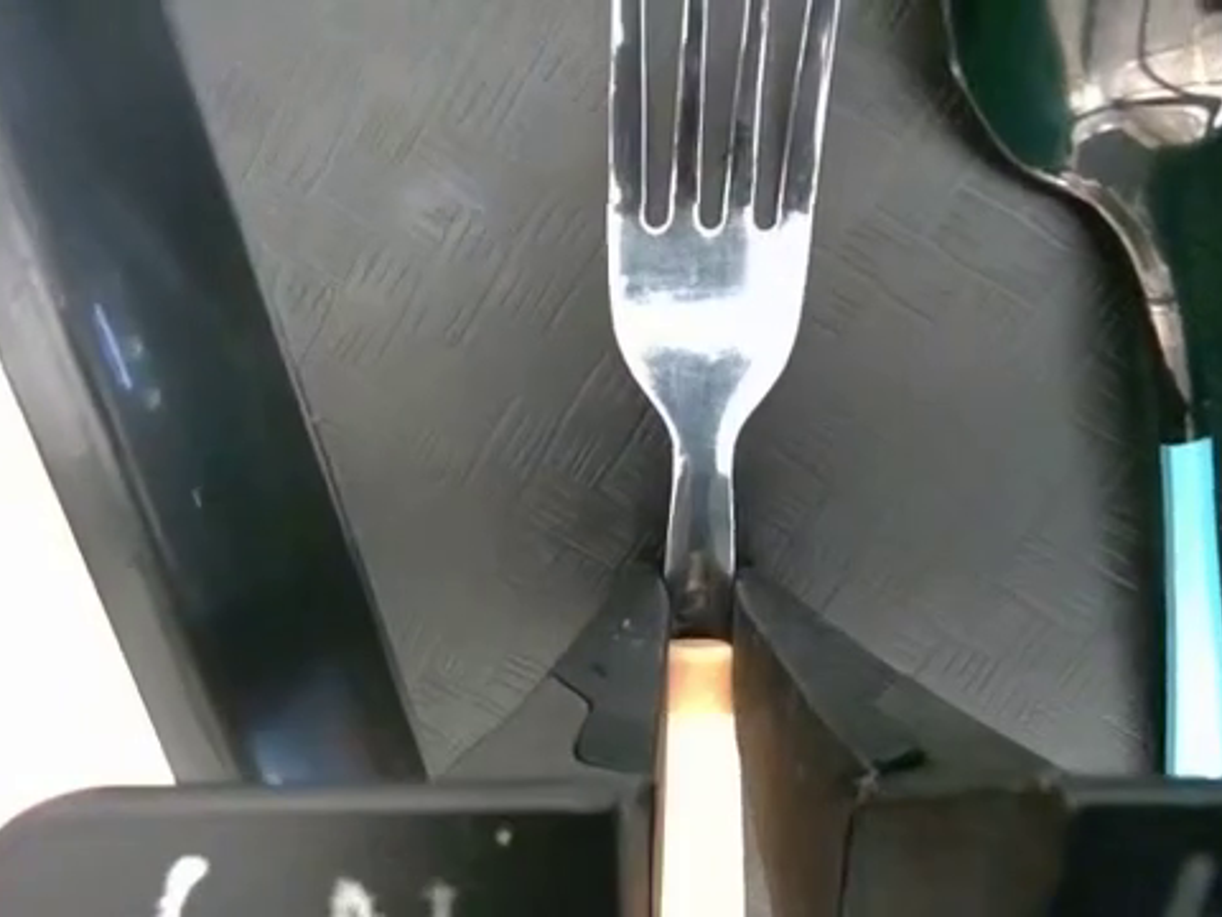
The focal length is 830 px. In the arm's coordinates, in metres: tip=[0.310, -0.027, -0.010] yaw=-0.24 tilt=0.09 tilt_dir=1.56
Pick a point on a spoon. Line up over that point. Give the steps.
Spoon: pixel (1103, 80)
Going straight down, the gripper lands at: (690, 604)
Offset right in the picture ≈ 0.043 m
Offset up in the picture ≈ 0.064 m
Picture right, in the arm's axes = (cos(yaw), sin(yaw)) = (cos(-0.24), sin(-0.24)) = (0.971, -0.238)
Picture up, in the arm's axes = (-sin(yaw), cos(yaw)) = (0.238, 0.971)
Move = offset right × picture right + offset up × picture up = 0.043 × (0.971, -0.238) + 0.064 × (0.238, 0.971) = (0.057, 0.052) m
New position = tip + move = (0.310, -0.027) + (0.057, 0.052) = (0.367, 0.025) m
Length of the move = √(0.057² + 0.052²) = 0.077 m
Lined up already (within 0.02 m)? 0.077 ≥ 0.02, so no
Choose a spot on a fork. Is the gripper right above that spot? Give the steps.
Fork: pixel (706, 278)
Going straight down, the gripper lands at: (690, 604)
Offset right in the picture ≈ 0.001 m
Offset up in the picture ≈ 0.043 m
Picture right, in the arm's axes = (cos(yaw), sin(yaw)) = (cos(-0.24), sin(-0.24)) = (0.971, -0.238)
Picture up, in the arm's axes = (-sin(yaw), cos(yaw)) = (0.238, 0.971)
Move = offset right × picture right + offset up × picture up = 0.001 × (0.971, -0.238) + 0.043 × (0.238, 0.971) = (0.011, 0.042) m
New position = tip + move = (0.310, -0.027) + (0.011, 0.042) = (0.321, 0.015) m
Length of the move = √(0.011² + 0.042²) = 0.043 m
Lined up (within 0.02 m)? 0.043 ≥ 0.02, so no
